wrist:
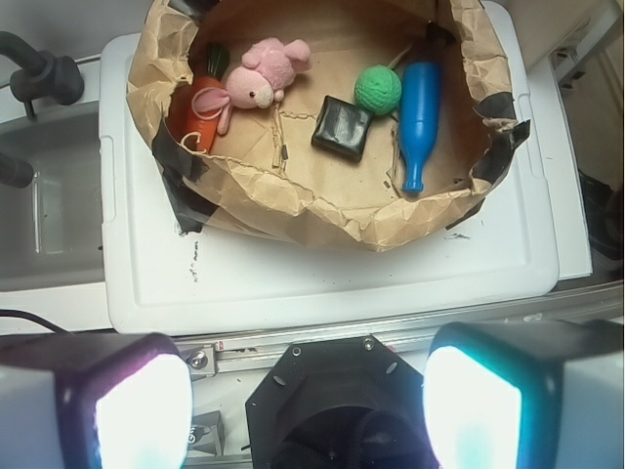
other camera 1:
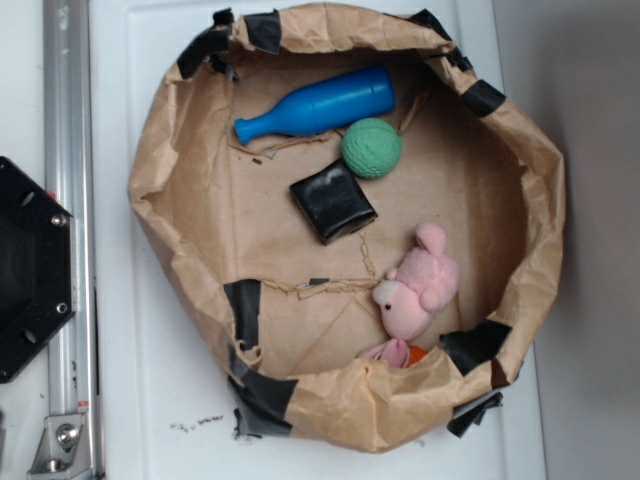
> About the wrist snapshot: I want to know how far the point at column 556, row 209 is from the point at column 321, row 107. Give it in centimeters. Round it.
Around 24 centimetres.
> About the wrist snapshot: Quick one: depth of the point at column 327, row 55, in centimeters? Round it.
Around 30 centimetres.
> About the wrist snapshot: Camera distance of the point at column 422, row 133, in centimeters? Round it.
Around 27 centimetres.
